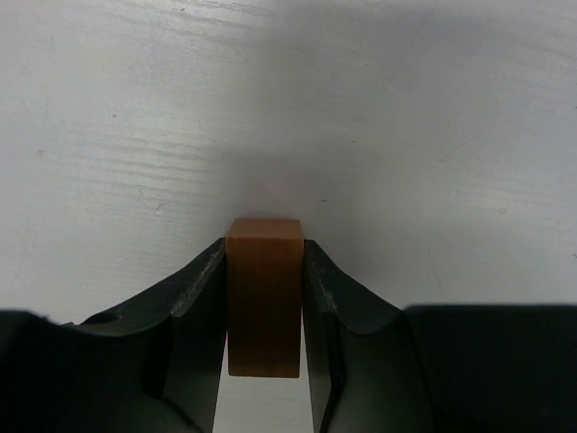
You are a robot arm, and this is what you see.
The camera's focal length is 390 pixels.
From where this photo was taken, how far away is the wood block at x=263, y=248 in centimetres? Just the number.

12.5

